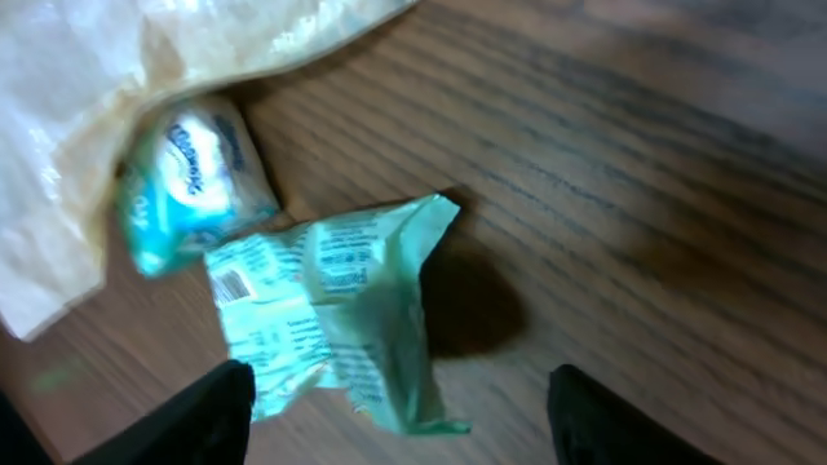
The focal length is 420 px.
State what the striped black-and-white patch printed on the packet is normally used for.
scanning to identify the product
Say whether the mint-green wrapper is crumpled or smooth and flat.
crumpled and creased
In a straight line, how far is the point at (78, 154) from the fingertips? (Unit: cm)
14.6 cm.
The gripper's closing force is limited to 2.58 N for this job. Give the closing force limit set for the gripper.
2.58 N
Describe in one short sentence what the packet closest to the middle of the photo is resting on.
The mint-green packet is on a brown wooden surface.
